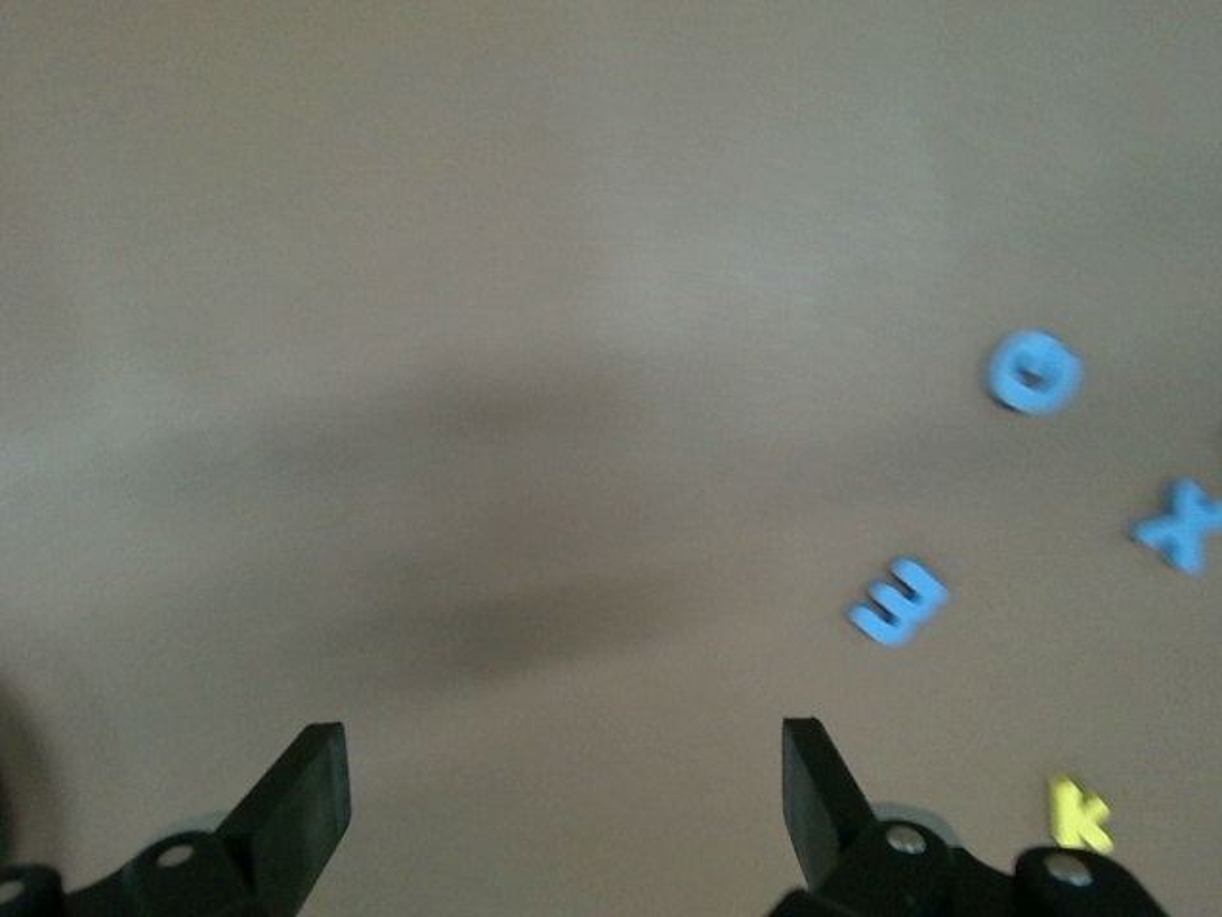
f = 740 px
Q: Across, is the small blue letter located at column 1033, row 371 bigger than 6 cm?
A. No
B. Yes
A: A
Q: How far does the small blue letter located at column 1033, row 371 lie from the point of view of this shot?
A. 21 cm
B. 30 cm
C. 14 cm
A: B
